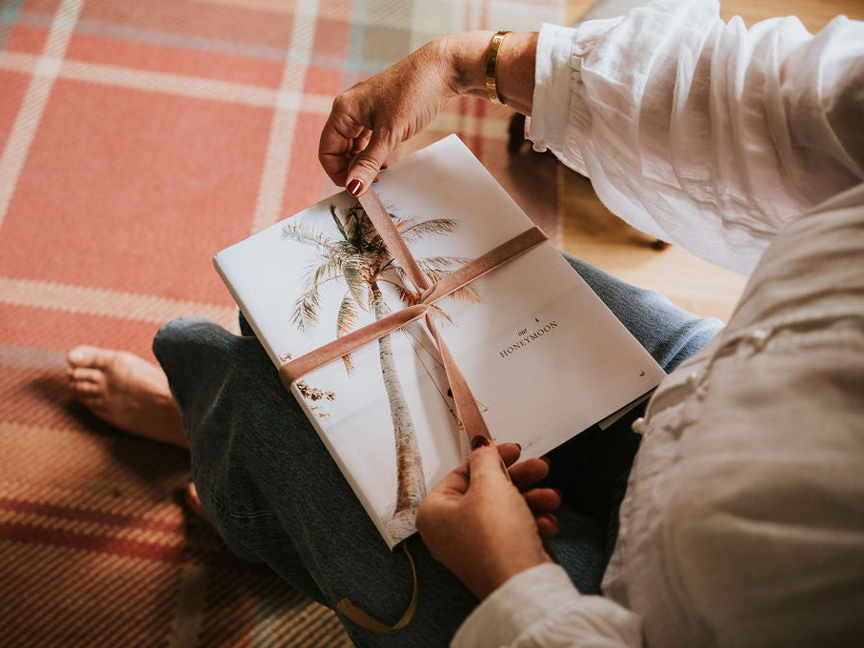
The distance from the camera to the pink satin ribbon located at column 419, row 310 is 56.6 cm.
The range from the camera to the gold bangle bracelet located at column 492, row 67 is 64.2 cm.
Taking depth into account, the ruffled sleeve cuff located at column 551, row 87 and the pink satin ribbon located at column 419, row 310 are 21.4 cm apart.
